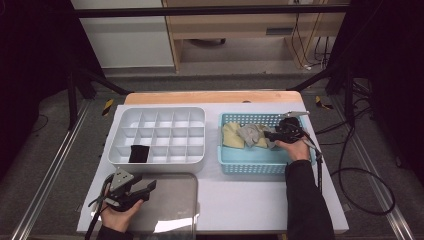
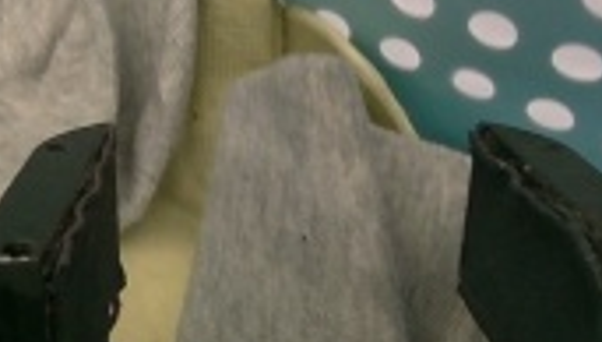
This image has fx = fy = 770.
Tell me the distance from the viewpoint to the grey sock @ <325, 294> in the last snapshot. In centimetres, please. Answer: The distance from the camera to the grey sock @ <325, 294> in the last snapshot is 11.0 cm.
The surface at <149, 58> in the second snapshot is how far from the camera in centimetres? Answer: The surface at <149, 58> in the second snapshot sits 14.5 cm from the camera.
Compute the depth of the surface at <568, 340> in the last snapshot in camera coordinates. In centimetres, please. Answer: In camera coordinates, the surface at <568, 340> in the last snapshot has a depth of 7.9 cm.
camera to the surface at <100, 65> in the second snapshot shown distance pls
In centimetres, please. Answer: The surface at <100, 65> in the second snapshot shown appears at a camera distance of 13.8 cm.
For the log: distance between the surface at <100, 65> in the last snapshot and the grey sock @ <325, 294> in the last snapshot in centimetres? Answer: The real-world distance between the surface at <100, 65> in the last snapshot and the grey sock @ <325, 294> in the last snapshot is approximately 6.1 cm.
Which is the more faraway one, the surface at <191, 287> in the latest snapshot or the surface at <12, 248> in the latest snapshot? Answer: Out of the surface at <191, 287> in the latest snapshot and the surface at <12, 248> in the latest snapshot, the one further from the camera is the surface at <191, 287> in the latest snapshot.
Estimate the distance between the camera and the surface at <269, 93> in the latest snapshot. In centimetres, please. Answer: From the look of it, the surface at <269, 93> in the latest snapshot is 11.9 cm from the camera.
